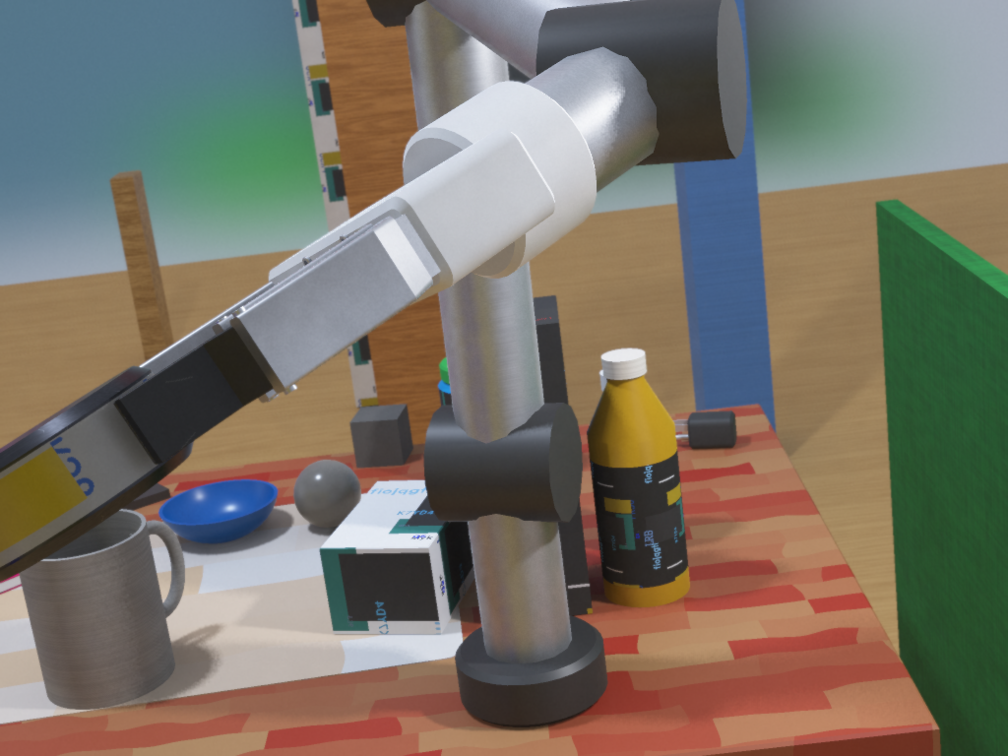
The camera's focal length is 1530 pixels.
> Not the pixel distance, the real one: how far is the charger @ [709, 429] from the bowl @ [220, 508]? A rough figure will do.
Looks like 43 centimeters.
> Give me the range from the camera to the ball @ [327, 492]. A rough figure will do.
Close to 126 centimeters.
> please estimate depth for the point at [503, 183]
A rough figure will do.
I'd estimate 55 centimeters.
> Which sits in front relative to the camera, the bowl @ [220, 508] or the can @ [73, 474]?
That would be the can.
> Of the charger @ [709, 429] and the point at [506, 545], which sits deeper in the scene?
The charger @ [709, 429] is more distant.
